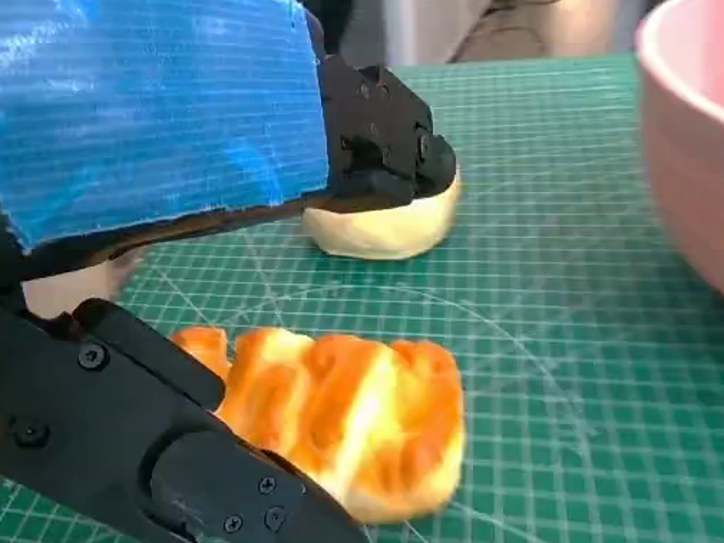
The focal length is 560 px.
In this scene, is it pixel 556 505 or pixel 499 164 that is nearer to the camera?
pixel 556 505

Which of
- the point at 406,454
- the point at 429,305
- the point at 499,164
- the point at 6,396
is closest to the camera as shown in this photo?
the point at 6,396

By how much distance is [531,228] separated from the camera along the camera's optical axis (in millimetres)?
284

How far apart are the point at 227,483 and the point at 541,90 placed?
1.242 ft

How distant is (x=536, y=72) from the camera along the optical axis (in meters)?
0.42

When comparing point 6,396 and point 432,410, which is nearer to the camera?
point 6,396

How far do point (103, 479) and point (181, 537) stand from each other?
0.054ft

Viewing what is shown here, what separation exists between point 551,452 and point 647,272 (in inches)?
4.13

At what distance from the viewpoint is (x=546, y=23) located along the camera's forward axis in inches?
89.72

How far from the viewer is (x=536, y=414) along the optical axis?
0.20 meters

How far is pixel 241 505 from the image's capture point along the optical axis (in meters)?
0.09

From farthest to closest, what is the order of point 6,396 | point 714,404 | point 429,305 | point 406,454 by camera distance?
point 429,305
point 714,404
point 406,454
point 6,396

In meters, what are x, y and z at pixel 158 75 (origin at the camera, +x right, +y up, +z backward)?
(-0.023, 0.022, -0.063)

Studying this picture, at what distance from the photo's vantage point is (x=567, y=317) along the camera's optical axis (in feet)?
0.78

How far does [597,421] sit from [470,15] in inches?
91.58

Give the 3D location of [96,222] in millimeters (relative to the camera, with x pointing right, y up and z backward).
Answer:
(-29, 5, -60)

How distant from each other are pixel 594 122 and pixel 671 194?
0.18m

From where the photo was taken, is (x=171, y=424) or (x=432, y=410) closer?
(x=171, y=424)

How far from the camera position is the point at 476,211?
0.983ft

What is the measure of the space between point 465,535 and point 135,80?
0.16 m

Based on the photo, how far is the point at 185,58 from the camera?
6.5 cm

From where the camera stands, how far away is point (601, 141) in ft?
1.12

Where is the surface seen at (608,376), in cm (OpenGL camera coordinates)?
(9.2, -3.9, -21.3)
